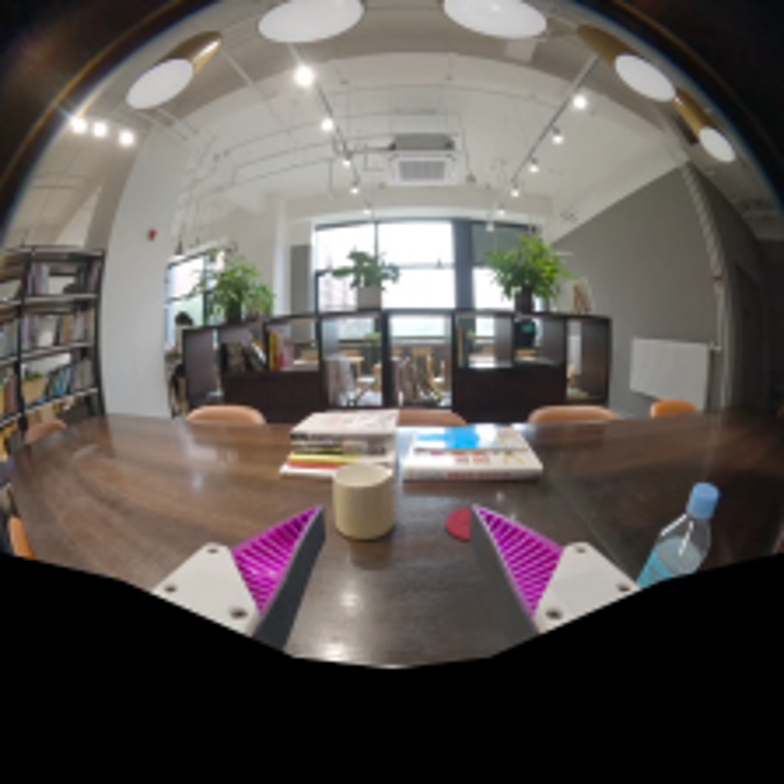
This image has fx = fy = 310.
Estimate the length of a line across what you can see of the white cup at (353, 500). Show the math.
True size ≈ 7.7 cm
Endpoints: (334, 500), (390, 500)
Apparent size = 390 - 334 = 56 px
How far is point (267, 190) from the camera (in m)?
4.840
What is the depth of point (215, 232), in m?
5.361
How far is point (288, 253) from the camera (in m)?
6.020
